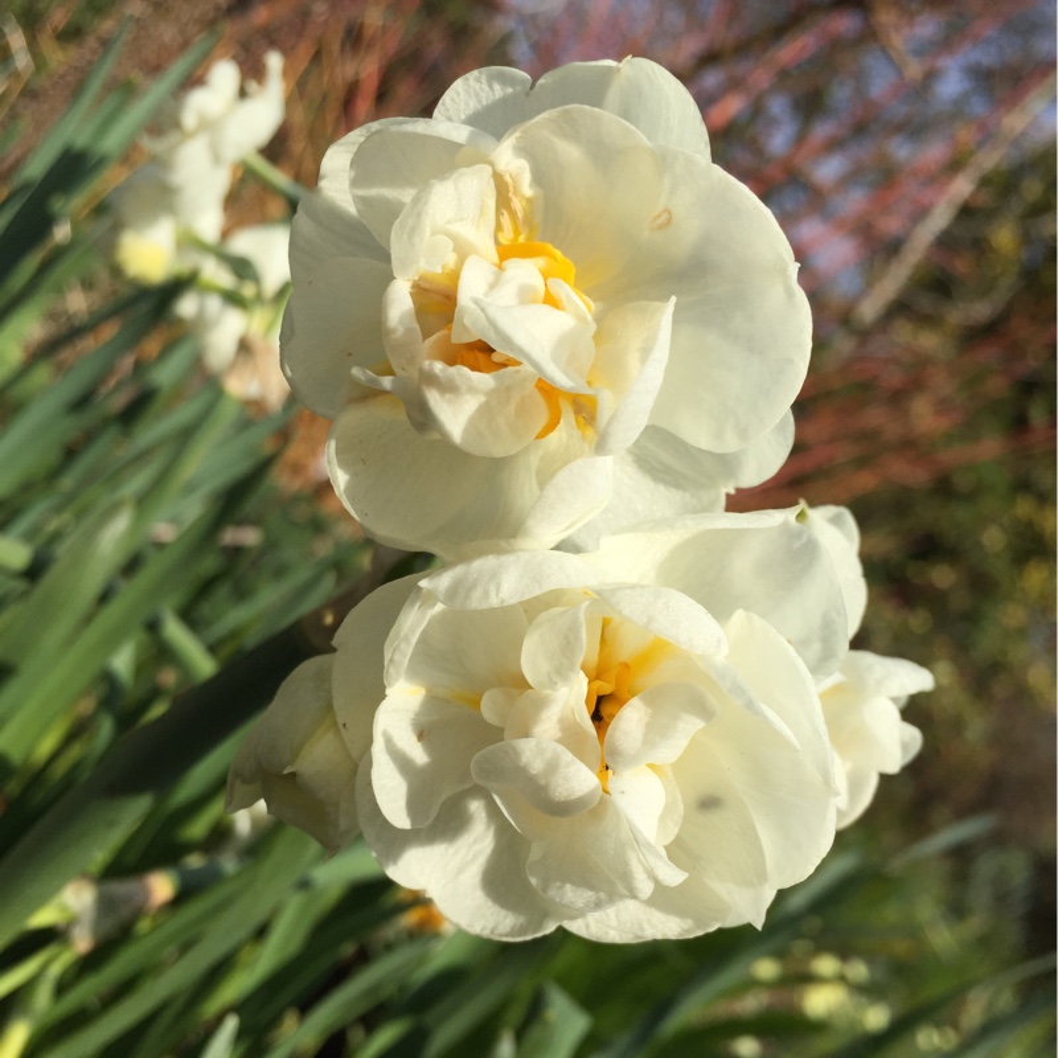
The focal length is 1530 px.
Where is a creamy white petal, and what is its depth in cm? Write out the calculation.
Location: (458, 486)
Endpoints: (328, 464), (598, 507)
Size in pixels = √((598 - 328)² + (507 - 464)²) = 273 px
True size ≈ 2.2 cm
Distance = focal length × true size / size in pixels = 1530 × 2.2 / 273 = 12.3 cm
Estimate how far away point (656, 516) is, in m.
0.13
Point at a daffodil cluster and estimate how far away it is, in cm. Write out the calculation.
Location: (573, 523)
Endpoints: (507, 73), (626, 939)
Size in pixels = √((626 - 507)² + (939 - 73)²) = 874 px
True size ≈ 7.2 cm
Distance = focal length × true size / size in pixels = 1530 × 7.2 / 874 = 12.6 cm
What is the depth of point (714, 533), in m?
0.13
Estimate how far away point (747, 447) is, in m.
0.13
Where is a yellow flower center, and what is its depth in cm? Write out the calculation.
Location: (488, 357)
Endpoints: (451, 270), (594, 423)
Size in pixels = √((594 - 451)² + (423 - 270)²) = 209 px
True size ≈ 1.7 cm
Distance = focal length × true size / size in pixels = 1530 × 1.7 / 209 = 12.4 cm
